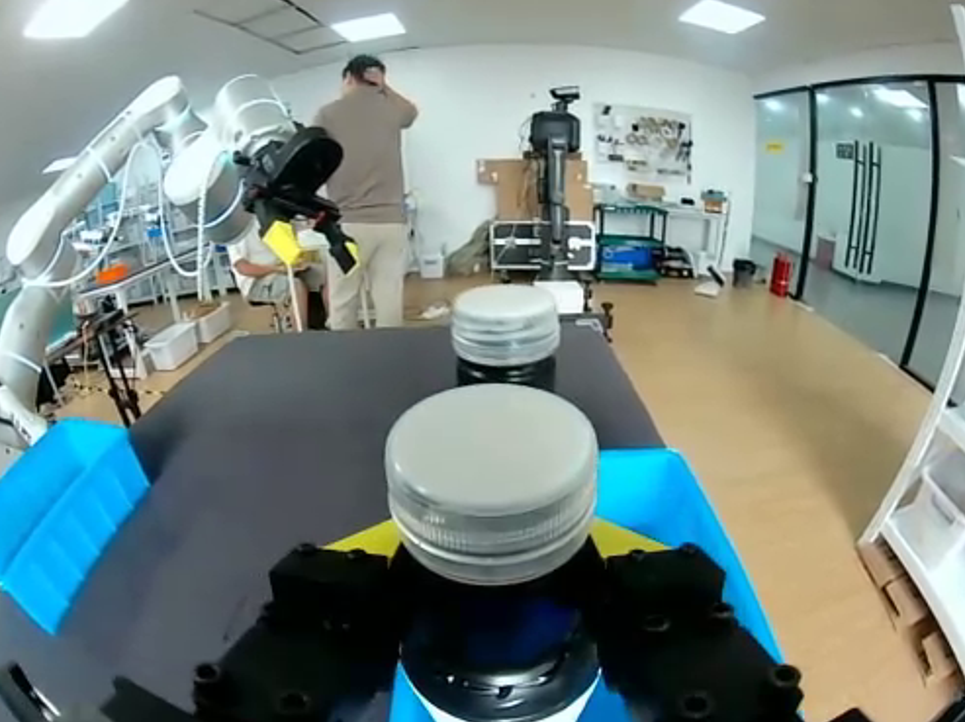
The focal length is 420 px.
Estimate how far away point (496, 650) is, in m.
0.075
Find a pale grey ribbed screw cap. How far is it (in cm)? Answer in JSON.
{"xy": [496, 476], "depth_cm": 7.3}
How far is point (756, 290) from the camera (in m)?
3.646
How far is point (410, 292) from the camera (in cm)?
355.2
